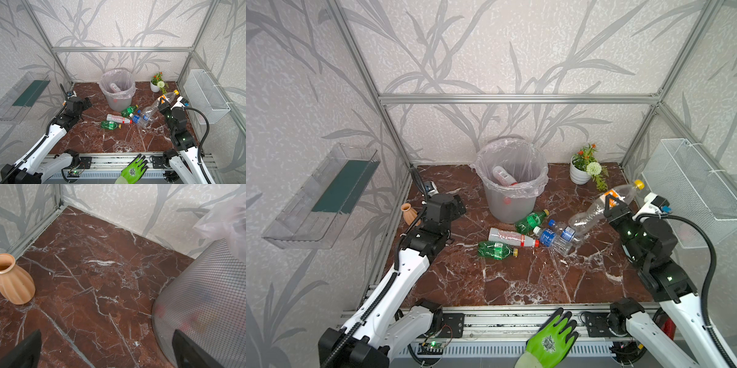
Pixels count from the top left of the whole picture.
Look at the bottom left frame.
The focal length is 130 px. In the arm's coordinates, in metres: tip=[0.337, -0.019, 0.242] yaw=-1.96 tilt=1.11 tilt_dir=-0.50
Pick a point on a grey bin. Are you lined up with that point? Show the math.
Grey bin: at (214, 298)
Going straight down, the gripper lands at: (79, 357)
Offset right in the image ≈ 0.168 m
Offset up in the image ≈ 0.058 m
Image right, in the arm's axes = (cos(yaw), sin(yaw)) = (cos(-1.96), sin(-1.96)) = (-0.379, -0.925)
Image up, in the arm's axes = (-sin(yaw), cos(yaw)) = (0.925, -0.379)
Move = offset right · image right + offset up · image up = 0.168 · (-0.379, -0.925) + 0.058 · (0.925, -0.379) = (-0.010, -0.177) m
Goal = tip + move = (0.337, -0.019) + (-0.010, -0.177) = (0.327, -0.196) m
Distance to move = √((-0.010)² + (-0.177)²) = 0.177 m
Lined up (within 0.02 m)? 0.177 ≥ 0.02, so no
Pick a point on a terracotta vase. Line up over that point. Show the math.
Terracotta vase: at (14, 282)
Going straight down, the gripper lands at: (79, 357)
Offset right in the image ≈ -0.137 m
Offset up in the image ≈ 0.104 m
Image right, in the arm's axes = (cos(yaw), sin(yaw)) = (cos(-1.96), sin(-1.96)) = (-0.379, -0.925)
Image up, in the arm's axes = (-sin(yaw), cos(yaw)) = (0.925, -0.379)
Move = offset right · image right + offset up · image up = -0.137 · (-0.379, -0.925) + 0.104 · (0.925, -0.379) = (0.148, 0.087) m
Goal = tip + move = (0.337, -0.019) + (0.148, 0.087) = (0.485, 0.068) m
Distance to move = √(0.148² + 0.087²) = 0.172 m
Already lined up (within 0.02 m)? 0.172 ≥ 0.02, so no
